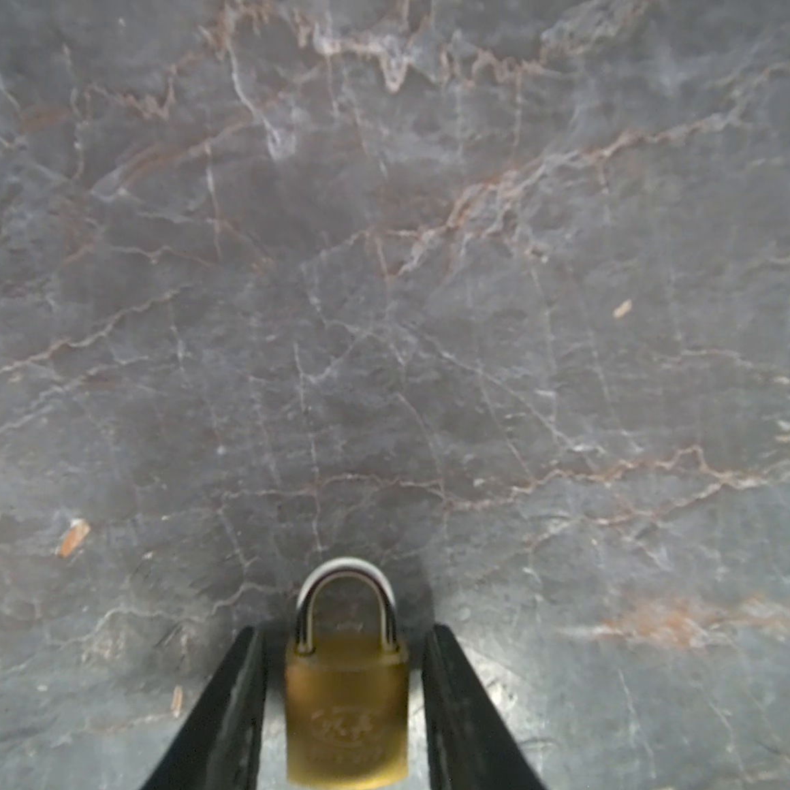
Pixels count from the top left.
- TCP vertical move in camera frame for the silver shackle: Up
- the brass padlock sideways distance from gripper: 0.2 cm right
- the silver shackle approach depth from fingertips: 0.9 cm
